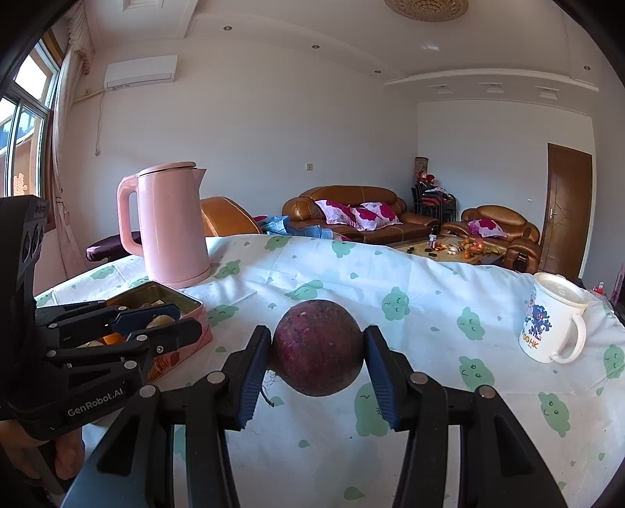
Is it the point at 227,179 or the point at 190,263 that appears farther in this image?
the point at 227,179

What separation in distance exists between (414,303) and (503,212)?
3647 mm

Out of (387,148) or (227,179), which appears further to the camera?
(387,148)

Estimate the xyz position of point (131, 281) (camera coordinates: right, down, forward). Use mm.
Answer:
(-395, 26, 406)

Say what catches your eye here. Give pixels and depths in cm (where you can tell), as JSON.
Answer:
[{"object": "mug", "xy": [551, 321]}, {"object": "dark purple fruit", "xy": [317, 348], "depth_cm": 9.9}]

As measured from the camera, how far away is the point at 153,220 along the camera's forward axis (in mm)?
351

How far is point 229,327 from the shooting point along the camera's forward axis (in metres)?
0.292

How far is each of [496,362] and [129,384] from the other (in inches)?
13.17

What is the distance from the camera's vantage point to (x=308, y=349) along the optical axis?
0.099 meters

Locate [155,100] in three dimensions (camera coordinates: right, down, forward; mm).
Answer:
(-1616, -1707, 1550)

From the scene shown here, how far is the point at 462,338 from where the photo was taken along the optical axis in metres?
0.263

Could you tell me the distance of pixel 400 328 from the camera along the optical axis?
29.5 cm

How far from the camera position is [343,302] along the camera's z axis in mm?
357

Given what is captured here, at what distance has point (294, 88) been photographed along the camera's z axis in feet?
7.777

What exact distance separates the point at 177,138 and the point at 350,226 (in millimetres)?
2049

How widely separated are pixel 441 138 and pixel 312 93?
2565mm

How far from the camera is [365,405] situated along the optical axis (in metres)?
0.182

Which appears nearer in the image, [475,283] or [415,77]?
[475,283]
